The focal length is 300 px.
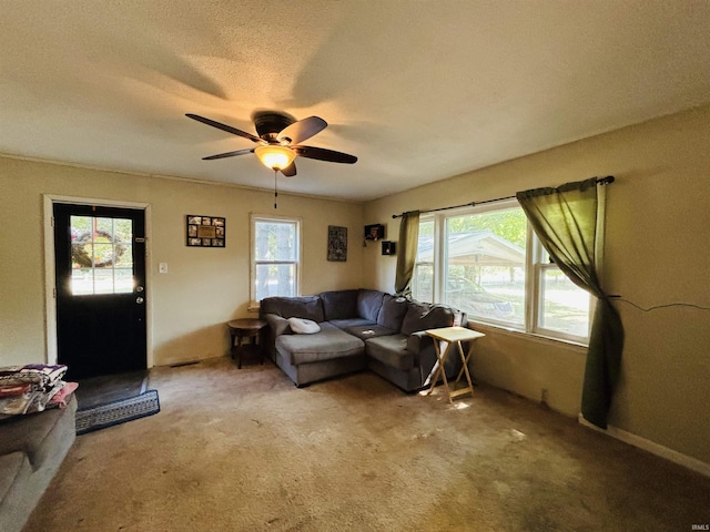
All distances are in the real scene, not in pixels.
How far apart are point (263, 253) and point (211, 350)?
61.5 inches

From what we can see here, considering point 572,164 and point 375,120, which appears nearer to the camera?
point 375,120

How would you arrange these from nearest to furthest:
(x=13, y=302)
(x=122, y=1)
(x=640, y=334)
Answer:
(x=122, y=1)
(x=640, y=334)
(x=13, y=302)

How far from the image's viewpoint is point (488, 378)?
3.34 metres

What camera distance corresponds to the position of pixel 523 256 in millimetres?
3061

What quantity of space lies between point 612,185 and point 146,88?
11.2ft

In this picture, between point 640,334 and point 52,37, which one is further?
point 640,334

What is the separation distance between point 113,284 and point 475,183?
4.44m

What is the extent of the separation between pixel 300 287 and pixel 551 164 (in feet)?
11.8

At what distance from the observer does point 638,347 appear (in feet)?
7.40

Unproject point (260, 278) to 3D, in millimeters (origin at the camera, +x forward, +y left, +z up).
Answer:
(4539, 1456, -196)

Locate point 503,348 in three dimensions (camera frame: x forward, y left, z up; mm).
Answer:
(3199, -1602, -894)

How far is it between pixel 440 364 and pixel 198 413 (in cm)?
233

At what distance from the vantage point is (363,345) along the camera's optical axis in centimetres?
353

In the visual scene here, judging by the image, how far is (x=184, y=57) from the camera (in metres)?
1.51

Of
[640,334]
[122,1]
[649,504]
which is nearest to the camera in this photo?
[122,1]

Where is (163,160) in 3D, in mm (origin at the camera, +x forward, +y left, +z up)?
(3141, 2032, 1125)

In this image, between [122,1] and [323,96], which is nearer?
[122,1]

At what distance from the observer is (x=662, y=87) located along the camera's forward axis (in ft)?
5.75

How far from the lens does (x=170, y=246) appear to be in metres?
3.83

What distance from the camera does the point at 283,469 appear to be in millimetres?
1973

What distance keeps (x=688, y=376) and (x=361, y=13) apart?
302 centimetres

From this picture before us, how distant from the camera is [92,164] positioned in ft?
10.8
